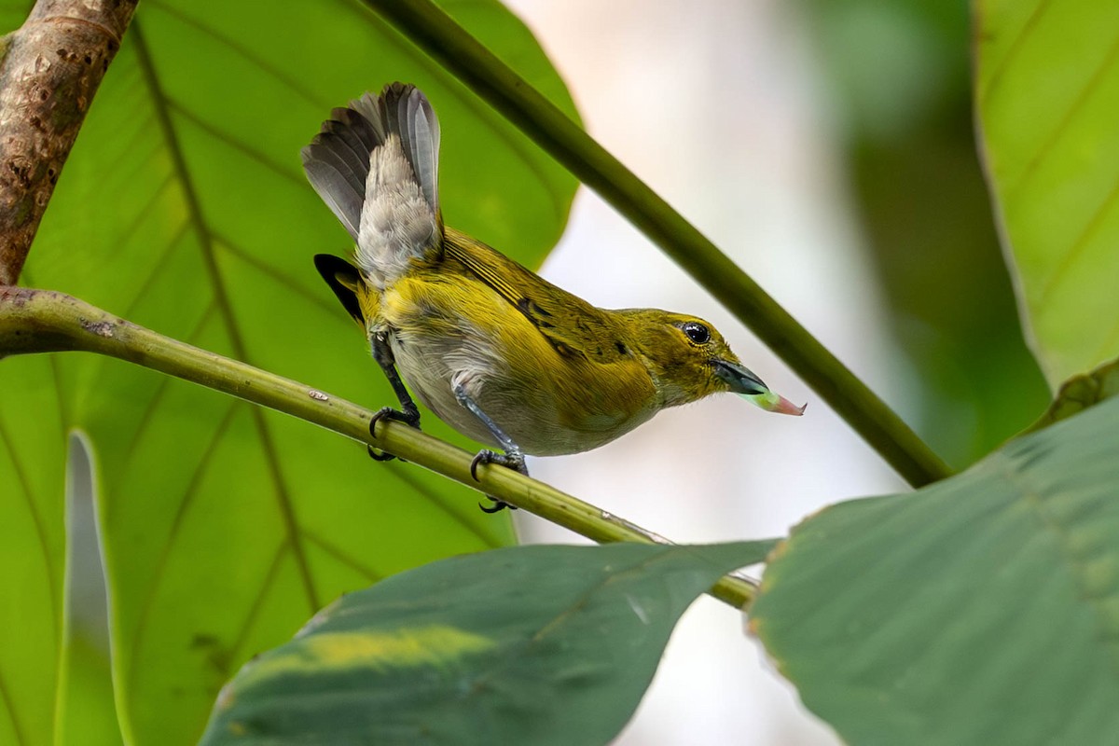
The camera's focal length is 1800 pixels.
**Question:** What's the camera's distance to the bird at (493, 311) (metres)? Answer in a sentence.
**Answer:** The bird at (493, 311) has a depth from the camera of 0.334 m.

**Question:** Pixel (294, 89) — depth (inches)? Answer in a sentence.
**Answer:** From the lens, pixel (294, 89) is about 12.5 in away.

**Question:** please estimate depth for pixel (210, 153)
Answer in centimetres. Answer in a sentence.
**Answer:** In this image, the depth of pixel (210, 153) is roughly 30.3 cm.

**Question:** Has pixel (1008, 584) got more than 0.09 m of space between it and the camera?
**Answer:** yes

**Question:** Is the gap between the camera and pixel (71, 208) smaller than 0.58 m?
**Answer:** yes

